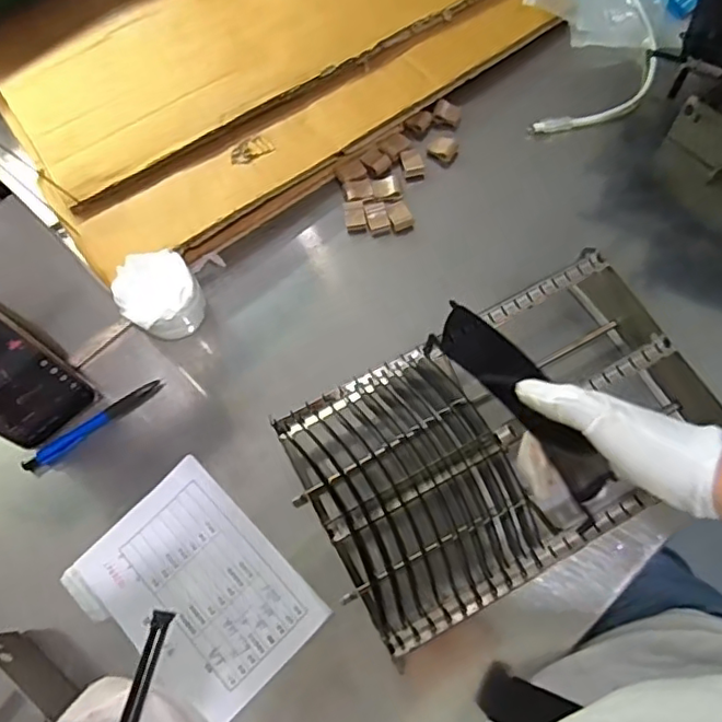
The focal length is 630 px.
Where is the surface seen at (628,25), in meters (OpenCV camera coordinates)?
(0.281, -0.353, 0.661)

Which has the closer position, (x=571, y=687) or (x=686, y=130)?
(x=571, y=687)

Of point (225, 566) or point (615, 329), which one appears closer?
point (225, 566)

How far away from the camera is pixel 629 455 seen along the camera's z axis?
0.36 metres

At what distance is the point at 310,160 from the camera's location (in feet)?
2.01

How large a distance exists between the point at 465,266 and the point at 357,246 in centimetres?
11.4

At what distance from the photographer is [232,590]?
49.7cm

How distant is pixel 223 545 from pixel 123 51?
50.2 cm

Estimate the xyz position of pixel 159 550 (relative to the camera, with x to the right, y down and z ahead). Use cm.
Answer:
(-16.5, 15.5, 51.2)

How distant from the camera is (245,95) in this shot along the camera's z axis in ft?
2.06

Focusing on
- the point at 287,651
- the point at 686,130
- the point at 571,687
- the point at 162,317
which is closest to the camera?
the point at 571,687

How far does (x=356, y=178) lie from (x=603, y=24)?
31.4 cm

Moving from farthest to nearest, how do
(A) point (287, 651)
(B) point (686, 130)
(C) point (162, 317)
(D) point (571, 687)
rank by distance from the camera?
(B) point (686, 130) > (C) point (162, 317) > (A) point (287, 651) > (D) point (571, 687)

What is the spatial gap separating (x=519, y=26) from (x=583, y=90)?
0.313 ft

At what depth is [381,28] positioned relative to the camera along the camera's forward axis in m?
0.65

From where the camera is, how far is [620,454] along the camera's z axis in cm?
36.4

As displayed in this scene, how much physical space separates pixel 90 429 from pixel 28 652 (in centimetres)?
18.2

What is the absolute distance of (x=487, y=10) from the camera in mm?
673

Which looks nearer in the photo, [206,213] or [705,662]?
[705,662]

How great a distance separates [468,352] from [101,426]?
33.4 centimetres

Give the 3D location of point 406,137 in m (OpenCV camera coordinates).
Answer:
(0.047, -0.231, 0.648)

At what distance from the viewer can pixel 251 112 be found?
0.62m

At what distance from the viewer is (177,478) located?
52.9 cm
